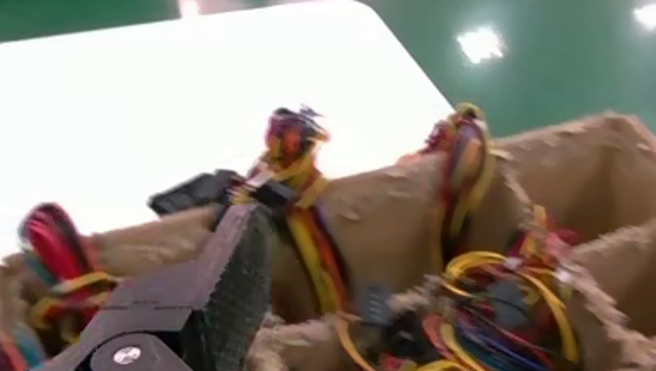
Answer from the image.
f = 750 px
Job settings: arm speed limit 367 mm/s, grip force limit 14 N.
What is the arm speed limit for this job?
367 mm/s

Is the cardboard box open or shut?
The cardboard box is open at the top.

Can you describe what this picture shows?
A black gripper is over a divided cardboard box holding bundles of colourful wires, with a bright white surface and a green floor behind it.

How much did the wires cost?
The photo can't tell me that.

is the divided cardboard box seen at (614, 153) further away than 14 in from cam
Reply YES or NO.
YES.

